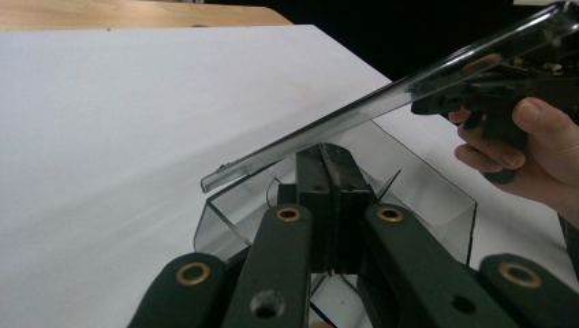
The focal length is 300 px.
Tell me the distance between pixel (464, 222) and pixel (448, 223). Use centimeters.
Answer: The distance is about 3.1 cm.
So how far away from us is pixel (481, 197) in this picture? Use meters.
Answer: Pixel (481, 197) sits about 0.347 m away.
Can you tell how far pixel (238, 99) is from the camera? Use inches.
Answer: Close to 10.9 in.
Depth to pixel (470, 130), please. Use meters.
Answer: The depth is 0.269 m.
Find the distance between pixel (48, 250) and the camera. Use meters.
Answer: That's 0.128 m.
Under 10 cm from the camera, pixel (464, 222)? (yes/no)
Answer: no
